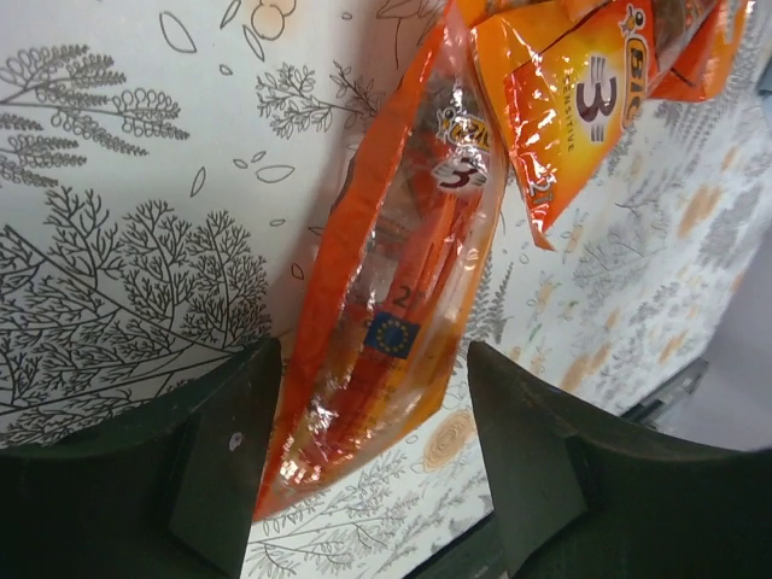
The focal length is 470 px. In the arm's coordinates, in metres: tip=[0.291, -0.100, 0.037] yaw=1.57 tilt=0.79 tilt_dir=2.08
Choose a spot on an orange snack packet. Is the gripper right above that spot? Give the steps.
Orange snack packet: pixel (567, 85)
Going straight down, the gripper lands at: (372, 351)
Gap right in the picture ≈ 0.067 m
Gap up in the picture ≈ 0.074 m
Picture right, in the arm's axes = (cos(yaw), sin(yaw)) = (cos(1.57), sin(1.57)) = (0.001, 1.000)
Picture up, in the arm's axes = (-sin(yaw), cos(yaw)) = (-1.000, 0.001)
Move = gap right * picture right + gap up * picture up = 0.067 * (0.001, 1.000) + 0.074 * (-1.000, 0.001) = (-0.074, 0.067) m
Target = tip + move = (0.291, -0.100) + (-0.074, 0.067) = (0.217, -0.033) m
Length of the move = sqrt((-0.074)^2 + 0.067^2) = 0.100 m
Lined up (within 0.02 m)? 0.100 >= 0.02, so no
